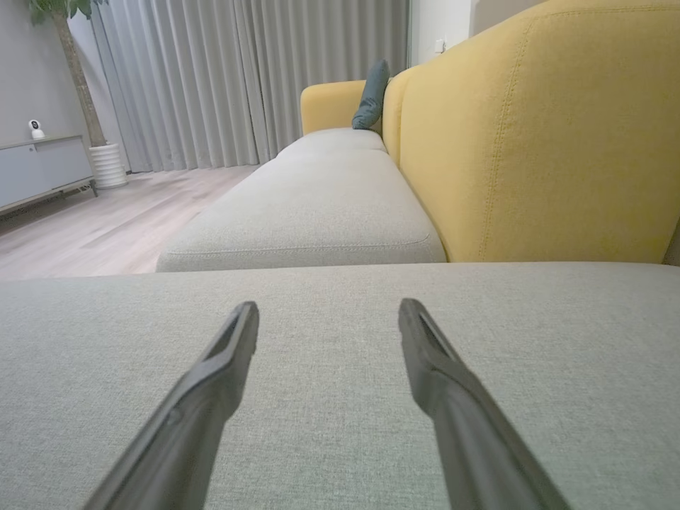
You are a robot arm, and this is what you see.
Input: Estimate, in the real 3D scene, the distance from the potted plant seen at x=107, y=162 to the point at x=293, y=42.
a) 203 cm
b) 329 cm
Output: a
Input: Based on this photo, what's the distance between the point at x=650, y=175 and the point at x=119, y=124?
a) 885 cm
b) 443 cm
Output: b
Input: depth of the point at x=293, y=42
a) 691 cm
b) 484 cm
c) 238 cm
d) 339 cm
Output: d
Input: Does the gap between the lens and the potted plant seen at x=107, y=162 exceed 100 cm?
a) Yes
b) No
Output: a
